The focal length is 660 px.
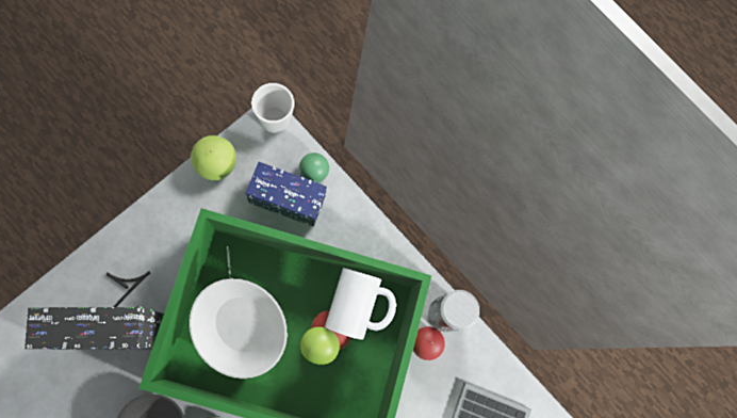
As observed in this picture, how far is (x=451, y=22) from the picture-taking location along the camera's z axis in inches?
44.65

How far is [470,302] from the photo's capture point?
109.6cm

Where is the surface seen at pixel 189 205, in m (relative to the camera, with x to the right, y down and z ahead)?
(-0.329, -0.007, 1.209)

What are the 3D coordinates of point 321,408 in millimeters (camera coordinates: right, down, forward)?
(-83, 351, 1151)

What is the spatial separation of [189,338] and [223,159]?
1.051 feet

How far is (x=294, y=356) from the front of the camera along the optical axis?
3.826 ft

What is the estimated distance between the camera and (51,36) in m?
2.21

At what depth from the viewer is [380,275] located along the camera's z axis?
1.18 m

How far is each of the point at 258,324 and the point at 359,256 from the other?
0.20m

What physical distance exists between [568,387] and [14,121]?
1986 millimetres

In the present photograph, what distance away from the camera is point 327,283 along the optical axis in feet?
3.94

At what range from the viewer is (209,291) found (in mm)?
1058

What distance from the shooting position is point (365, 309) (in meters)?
1.06

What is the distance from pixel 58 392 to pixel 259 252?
0.41m

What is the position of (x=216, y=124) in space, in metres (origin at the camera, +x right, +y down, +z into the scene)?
(-0.505, -0.281, 2.198)

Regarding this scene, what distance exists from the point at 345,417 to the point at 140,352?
0.38 meters

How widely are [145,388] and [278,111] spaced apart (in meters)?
0.55

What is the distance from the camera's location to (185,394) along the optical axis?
1.02 metres
